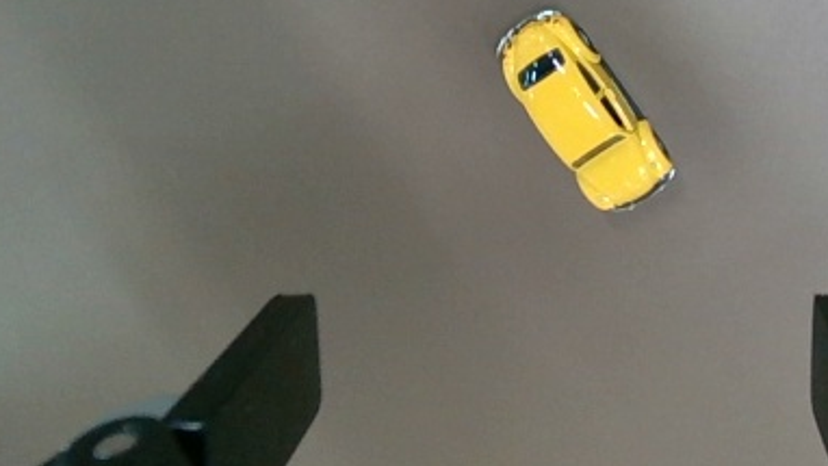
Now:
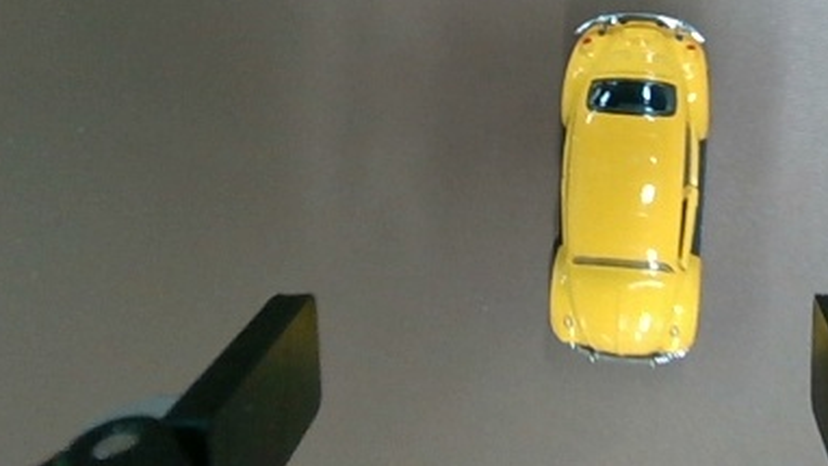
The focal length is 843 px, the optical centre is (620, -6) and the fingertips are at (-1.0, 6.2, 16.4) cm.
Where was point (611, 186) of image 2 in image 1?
[566, 118]
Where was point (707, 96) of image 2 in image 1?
[583, 41]
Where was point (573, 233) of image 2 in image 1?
[562, 153]
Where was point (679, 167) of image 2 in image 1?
[587, 86]
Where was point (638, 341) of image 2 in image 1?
[645, 184]
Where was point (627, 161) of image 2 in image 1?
[565, 100]
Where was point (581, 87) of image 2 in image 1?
[515, 79]
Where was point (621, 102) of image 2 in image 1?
[545, 71]
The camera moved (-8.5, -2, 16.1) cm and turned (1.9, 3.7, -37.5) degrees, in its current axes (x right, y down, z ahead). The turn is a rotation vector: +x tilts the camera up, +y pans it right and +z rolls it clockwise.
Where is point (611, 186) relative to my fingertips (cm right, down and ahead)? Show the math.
Same point in image 1: (566, 118)
Lens distortion: small
Without the rotation = (566, 118) rotated by (-1.9, -3.7, 37.5) degrees = (440, 69)
Disparity in x = 440 - 611 = -171 px
Pixels from centre = 440 - 620 = -180 px
Depth = (focal length * move right - pixels from centre * move ahead) / disparity = (843 * (-8.5) - (-180) * 16.1) / (-171) = (-7165.5 - (-2898)) / (-171) = -4267.5 / (-171) = 25.0 cm
Right of the camera = (x - centre x) * depth / focal length = (611 - 620) * 25.0 / 843 = -0.3 cm
Down from the camera = (y - centre y) * depth / focal length = (186 - (-6)) * 25.0 / 843 = 5.7 cm
From the fingertips = (right, down, depth) - fingertips = (-0.3, 5.7, 25.0) - (-1.0, 6.2, 16.4) = (0.7, -0.5, 8.6) cm
Is that point where the fingertips would close? no
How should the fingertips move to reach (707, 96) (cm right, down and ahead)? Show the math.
Same point in image 1: (583, 41)
Lens distortion: small
Without the rotation = (583, 41) rotated by (-1.9, -3.7, 37.5) degrees = (502, 18)
Disparity in x = 502 - 707 = -205 px
Pixels from centre = 502 - 620 = -118 px
Depth = (focal length * move right - pixels from centre * move ahead) / disparity = (843 * (-8.5) - (-118) * 16.1) / (-205) = (-7165.5 - (-1899.8)) / (-205) = -5265.7 / (-205) = 25.7 cm
Right of the camera = (x - centre x) * depth / focal length = (707 - 620) * 25.7 / 843 = 2.7 cm
Down from the camera = (y - centre y) * depth / focal length = (96 - (-6)) * 25.7 / 843 = 3.1 cm
From the fingertips = (right, down, depth) - fingertips = (2.7, 3.1, 25.7) - (-1.0, 6.2, 16.4) = (3.7, -3.1, 9.3) cm
Is that point where the fingertips would close? no
